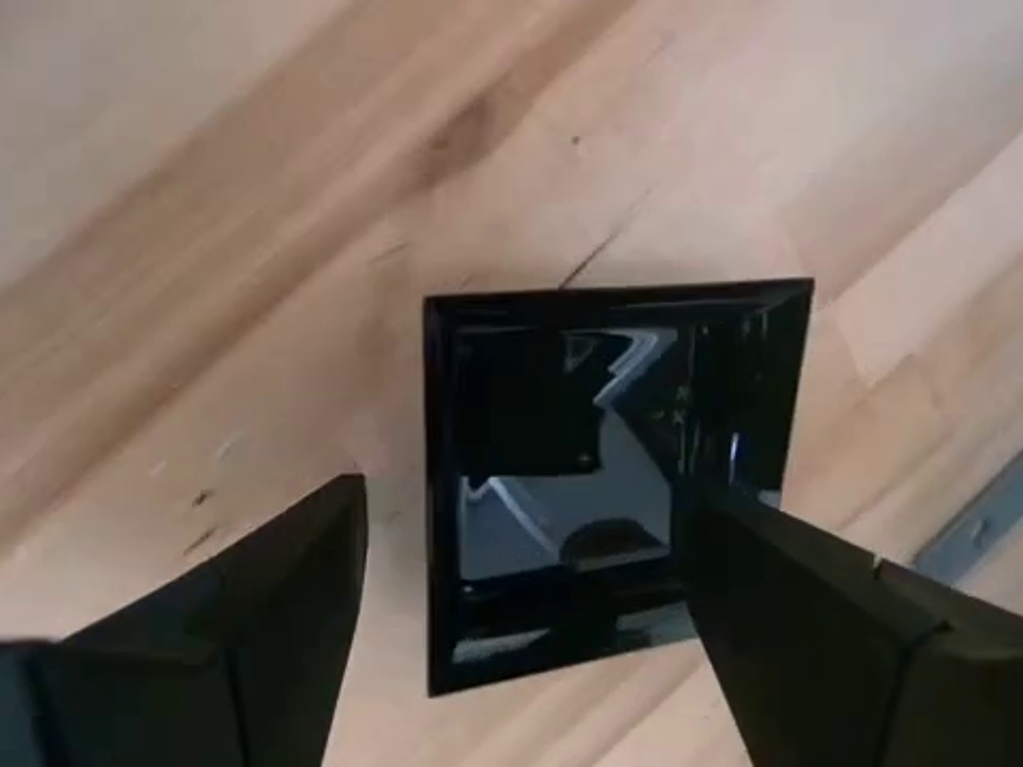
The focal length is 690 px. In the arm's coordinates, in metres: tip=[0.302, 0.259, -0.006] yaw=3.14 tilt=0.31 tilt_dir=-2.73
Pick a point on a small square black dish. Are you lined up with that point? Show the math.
Small square black dish: at (614, 393)
Spot straight below the gripper: (523, 509)
Error right in the picture ≈ 0.015 m
Error up in the picture ≈ 0.018 m
Picture right, in the arm's axes = (cos(yaw), sin(yaw)) = (cos(3.14), sin(3.14)) = (-1.000, 0.002)
Picture up, in the arm's axes = (-sin(yaw), cos(yaw)) = (-0.002, -1.000)
Move = error right · picture right + error up · picture up = 0.015 · (-1.000, 0.002) + 0.018 · (-0.002, -1.000) = (-0.015, -0.018) m
New position = tip + move = (0.302, 0.259) + (-0.015, -0.018) = (0.287, 0.241) m
Distance to move = √((-0.015)² + (-0.018)²) = 0.023 m
Lined up (within 0.02 m)? 0.023 ≥ 0.02, so no
